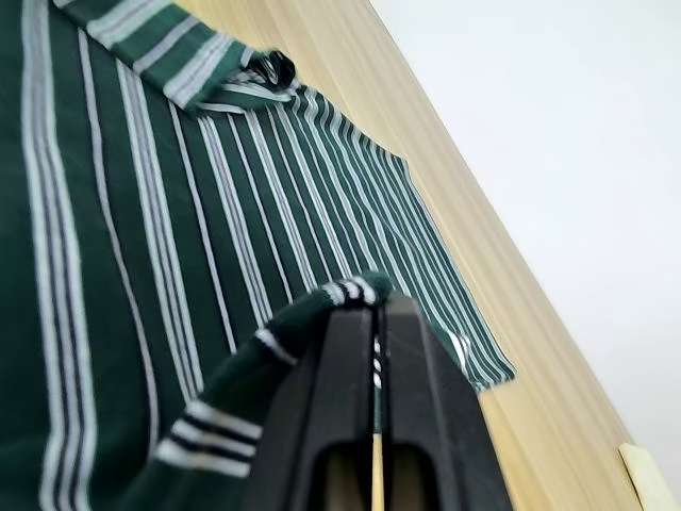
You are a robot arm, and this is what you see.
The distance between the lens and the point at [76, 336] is 0.124 m.
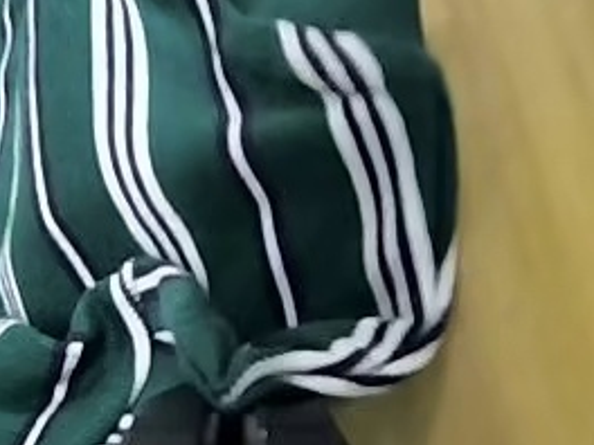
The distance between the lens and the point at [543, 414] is 0.097 m.
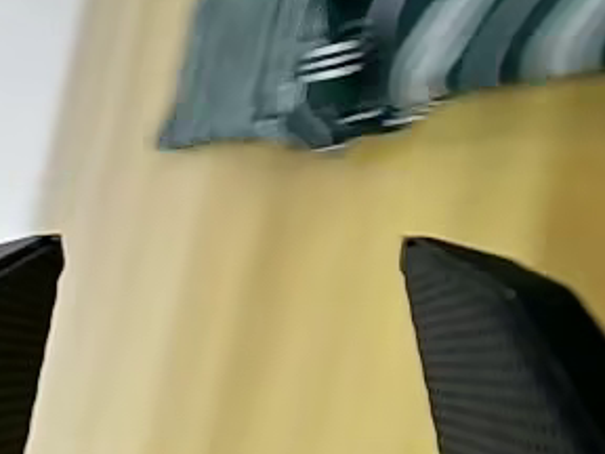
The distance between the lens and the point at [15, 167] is 0.672 m.
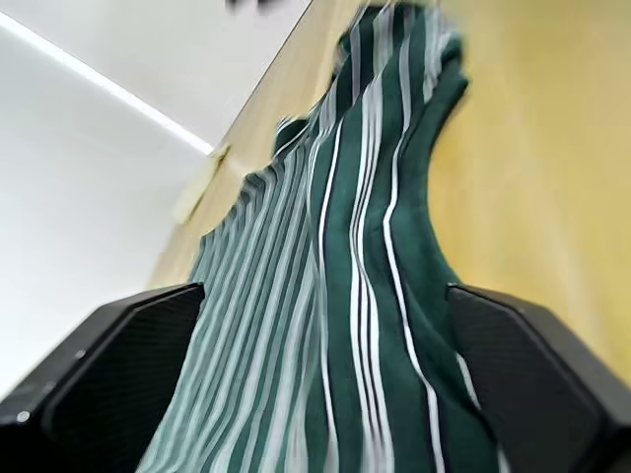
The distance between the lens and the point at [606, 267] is 0.091 m.
